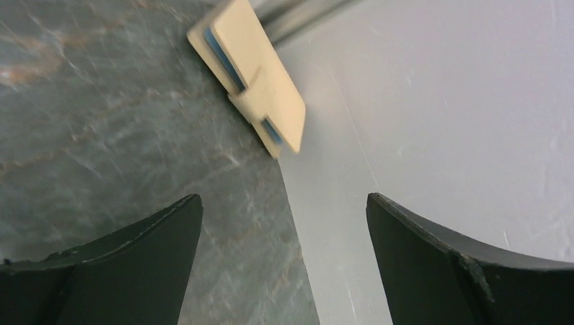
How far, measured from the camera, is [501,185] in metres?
0.187

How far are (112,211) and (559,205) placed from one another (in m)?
0.241

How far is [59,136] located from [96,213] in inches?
1.46

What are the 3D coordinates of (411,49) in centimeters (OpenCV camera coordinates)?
(8.9, -8.0, 21.2)

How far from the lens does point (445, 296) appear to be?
7.6 centimetres

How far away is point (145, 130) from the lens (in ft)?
0.524

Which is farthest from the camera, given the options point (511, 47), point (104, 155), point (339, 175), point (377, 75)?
point (339, 175)

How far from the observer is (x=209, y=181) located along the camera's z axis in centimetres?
18.5

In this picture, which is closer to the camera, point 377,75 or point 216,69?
point 216,69

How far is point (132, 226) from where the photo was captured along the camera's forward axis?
9.8 centimetres

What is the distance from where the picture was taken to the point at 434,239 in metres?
0.086

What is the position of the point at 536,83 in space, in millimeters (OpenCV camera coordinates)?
(143, -45, 170)

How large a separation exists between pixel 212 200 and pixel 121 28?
10.7 cm

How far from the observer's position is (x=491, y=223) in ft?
0.632

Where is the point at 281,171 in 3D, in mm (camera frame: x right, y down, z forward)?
(-5, 8, 249)

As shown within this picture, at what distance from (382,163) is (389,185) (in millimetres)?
18

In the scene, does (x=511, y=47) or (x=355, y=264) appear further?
(x=355, y=264)

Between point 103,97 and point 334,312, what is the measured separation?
0.788 feet

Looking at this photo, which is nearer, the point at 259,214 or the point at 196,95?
the point at 196,95

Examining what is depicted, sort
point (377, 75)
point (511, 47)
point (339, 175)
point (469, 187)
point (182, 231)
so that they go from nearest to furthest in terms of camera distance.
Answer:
point (182, 231) → point (511, 47) → point (469, 187) → point (377, 75) → point (339, 175)

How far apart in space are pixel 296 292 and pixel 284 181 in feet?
0.284

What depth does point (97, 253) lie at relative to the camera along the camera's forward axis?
7.4 cm

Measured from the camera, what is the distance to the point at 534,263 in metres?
0.061
